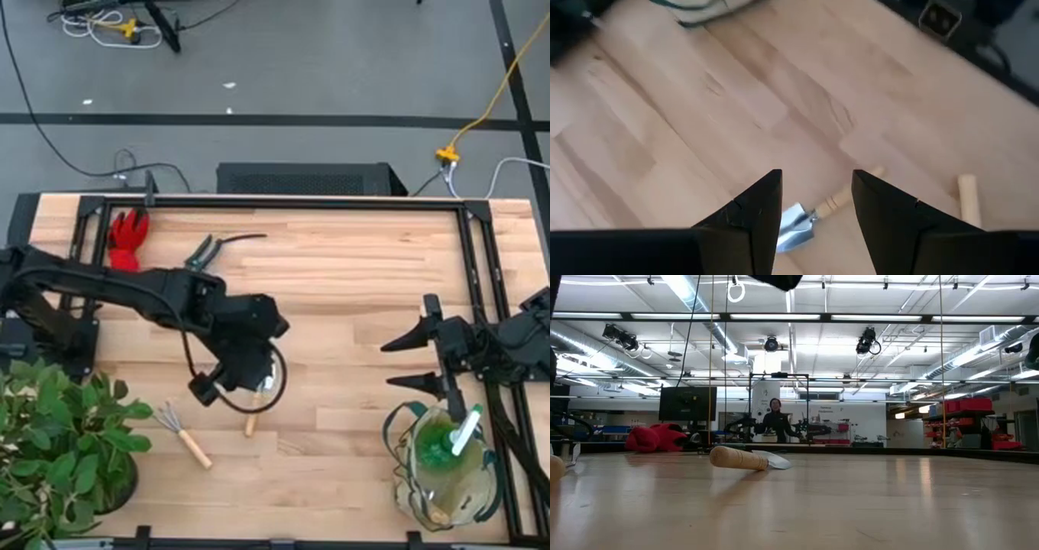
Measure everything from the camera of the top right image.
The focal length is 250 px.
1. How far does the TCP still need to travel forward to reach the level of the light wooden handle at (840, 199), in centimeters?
The along-axis distance from the fingertips to the light wooden handle at (840, 199) works out to 15.0 centimeters.
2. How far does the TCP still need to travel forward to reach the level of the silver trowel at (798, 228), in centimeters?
The along-axis distance from the fingertips to the silver trowel at (798, 228) works out to 14.0 centimeters.
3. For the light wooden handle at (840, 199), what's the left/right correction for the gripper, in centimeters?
To line the gripper up with the light wooden handle at (840, 199), it needs to move 4.1 centimeters right.
